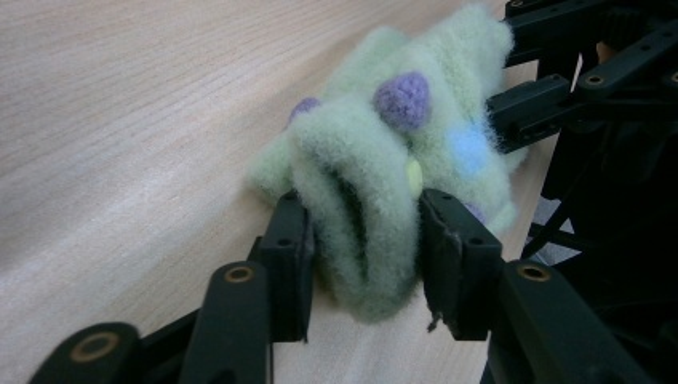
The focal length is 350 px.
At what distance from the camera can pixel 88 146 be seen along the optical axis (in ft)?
0.287

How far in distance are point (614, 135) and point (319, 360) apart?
20.0 cm

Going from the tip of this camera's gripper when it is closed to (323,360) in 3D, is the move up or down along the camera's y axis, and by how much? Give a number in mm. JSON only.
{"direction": "down", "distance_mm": 41}

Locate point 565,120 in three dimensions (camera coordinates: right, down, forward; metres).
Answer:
(0.087, -0.028, 0.133)

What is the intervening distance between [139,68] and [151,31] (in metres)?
0.015

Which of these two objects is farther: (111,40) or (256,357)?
(111,40)

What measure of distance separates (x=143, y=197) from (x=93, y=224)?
1.3cm

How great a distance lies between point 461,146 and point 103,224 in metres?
0.095

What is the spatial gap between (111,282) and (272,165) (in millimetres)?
49

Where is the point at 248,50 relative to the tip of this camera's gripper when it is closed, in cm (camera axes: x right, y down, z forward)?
(-4.3, -5.9, 1.3)

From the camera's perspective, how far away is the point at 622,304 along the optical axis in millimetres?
354

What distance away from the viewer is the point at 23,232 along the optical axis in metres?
0.075

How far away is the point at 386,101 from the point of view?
89 millimetres

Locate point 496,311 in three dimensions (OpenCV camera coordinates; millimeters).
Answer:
(30, 23, 67)

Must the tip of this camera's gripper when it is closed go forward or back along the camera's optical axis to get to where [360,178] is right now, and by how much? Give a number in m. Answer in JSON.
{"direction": "back", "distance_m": 0.033}

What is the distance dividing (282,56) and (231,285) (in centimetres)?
10.1

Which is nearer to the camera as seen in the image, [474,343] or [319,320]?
[319,320]

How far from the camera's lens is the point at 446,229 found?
2.88 inches

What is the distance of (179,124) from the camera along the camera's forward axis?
102 mm

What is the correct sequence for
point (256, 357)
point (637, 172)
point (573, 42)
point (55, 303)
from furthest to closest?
point (637, 172)
point (573, 42)
point (55, 303)
point (256, 357)

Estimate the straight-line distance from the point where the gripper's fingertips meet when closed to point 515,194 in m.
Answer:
0.116

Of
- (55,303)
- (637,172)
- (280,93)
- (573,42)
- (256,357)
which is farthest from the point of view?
(637,172)

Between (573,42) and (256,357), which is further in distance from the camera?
(573,42)

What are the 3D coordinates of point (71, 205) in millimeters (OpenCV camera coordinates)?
(-63, 3, 81)

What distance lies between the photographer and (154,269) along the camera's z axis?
8.6cm

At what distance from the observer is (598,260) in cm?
36.3

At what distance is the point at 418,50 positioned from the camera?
10.2 cm
